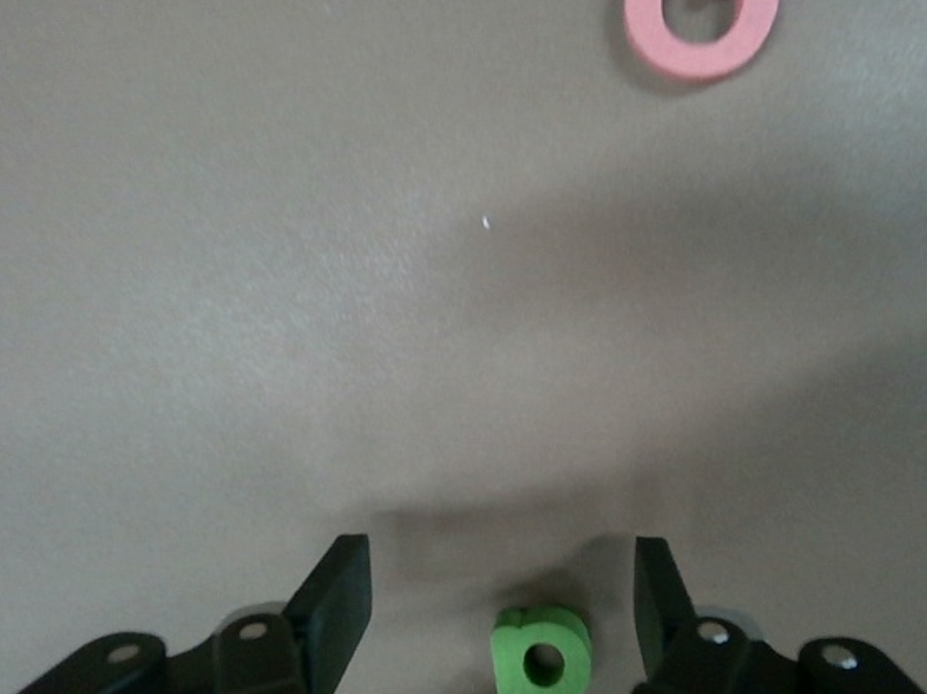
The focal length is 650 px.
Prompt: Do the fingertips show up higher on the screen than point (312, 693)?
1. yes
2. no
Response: 1

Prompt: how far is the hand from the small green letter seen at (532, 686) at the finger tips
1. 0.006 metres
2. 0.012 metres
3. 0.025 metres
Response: 3

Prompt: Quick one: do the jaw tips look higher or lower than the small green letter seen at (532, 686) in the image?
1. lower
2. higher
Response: 2

